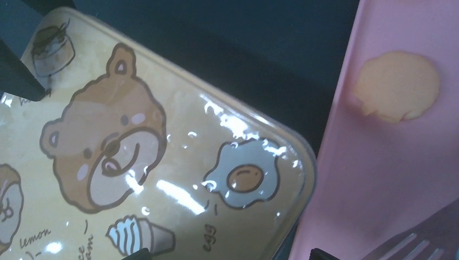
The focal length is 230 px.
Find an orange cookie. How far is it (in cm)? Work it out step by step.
Pixel: (395, 89)
Opposite edges: (387, 120), (407, 52)
Span in the image = sqrt((407 - 387)**2 + (120 - 52)**2) = 71 px
Actual span ~ 4.2 cm
Depth = focal length * actual span / span in the image = 230 * 4.2 / 71 = 13.6 cm
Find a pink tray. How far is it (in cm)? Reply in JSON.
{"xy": [387, 163], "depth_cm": 13.8}
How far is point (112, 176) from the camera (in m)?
0.116
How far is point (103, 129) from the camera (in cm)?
12.0
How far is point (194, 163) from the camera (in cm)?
10.5
